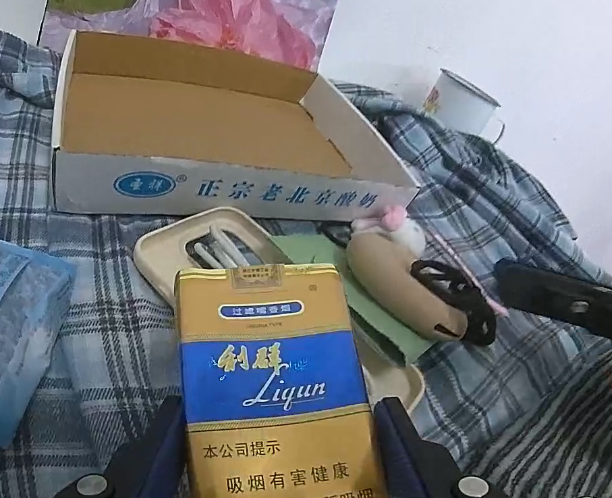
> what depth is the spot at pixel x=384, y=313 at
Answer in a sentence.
The distance between the camera and the spot at pixel x=384, y=313 comes out to 19 centimeters.
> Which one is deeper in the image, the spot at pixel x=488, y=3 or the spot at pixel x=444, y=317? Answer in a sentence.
Comparing the spot at pixel x=444, y=317 with the spot at pixel x=488, y=3, the object at greater depth is the spot at pixel x=488, y=3.
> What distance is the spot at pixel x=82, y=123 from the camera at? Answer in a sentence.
Measured from the camera, the spot at pixel x=82, y=123 is 24 centimeters away.
